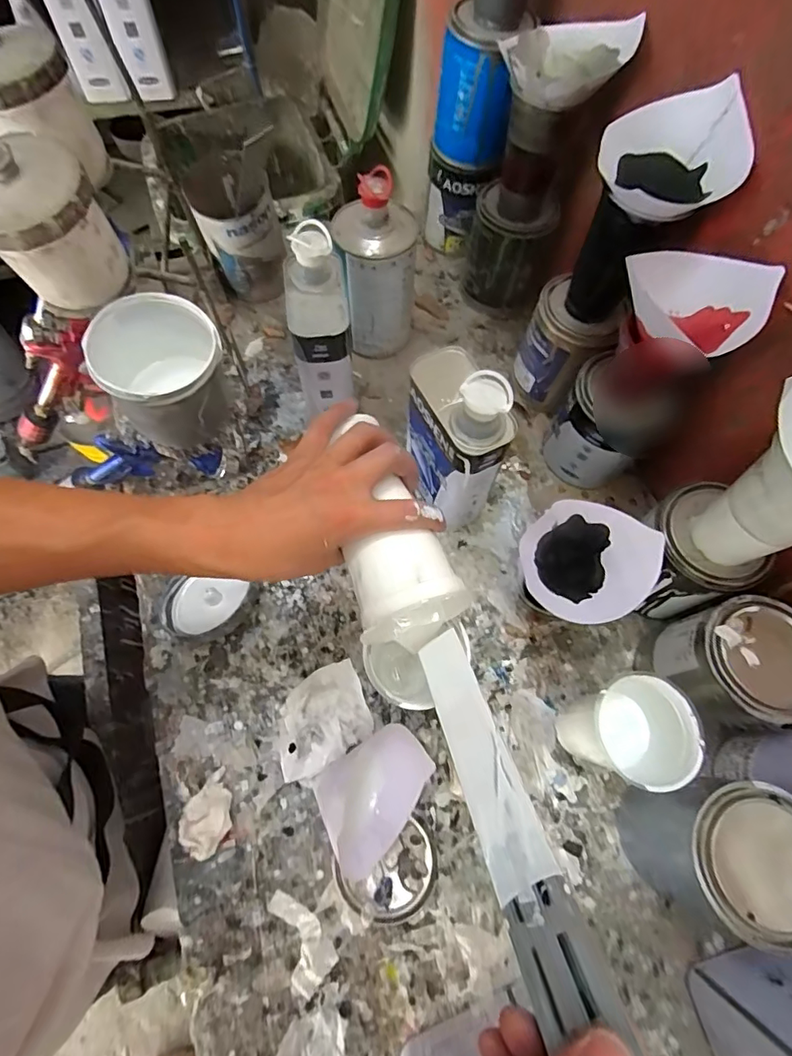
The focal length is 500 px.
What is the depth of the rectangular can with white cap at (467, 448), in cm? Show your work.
Edges: (460, 347), (450, 528)
Real size ≈ 18.6 cm
Apparent size = sqrt((460 - 450)^2 + (528 - 347)^2) = 181 px
Depth = focal length * real size / apparent size = 500 * 18.6 / 181 = 51.4 cm
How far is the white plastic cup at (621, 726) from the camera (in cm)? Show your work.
Edges: (556, 736), (703, 736)
Real size ≈ 13.3 cm
Apparent size = 703 - 556 = 147 px
Depth = focal length * real size / apparent size = 500 * 13.3 / 147 = 45.2 cm
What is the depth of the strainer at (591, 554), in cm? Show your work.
Edges: (518, 562), (663, 562)
Real size ≈ 14.3 cm
Apparent size = 663 - 518 = 145 px
Depth = focal length * real size / apparent size = 500 * 14.3 / 145 = 49.3 cm
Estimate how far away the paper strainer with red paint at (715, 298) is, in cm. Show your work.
Edges: (626, 267), (778, 292)
Real size ≈ 13.5 cm
Apparent size = sqrt((778 - 626)^2 + (292 - 267)^2) = 154 px
Depth = focal length * real size / apparent size = 500 * 13.5 / 154 = 43.8 cm
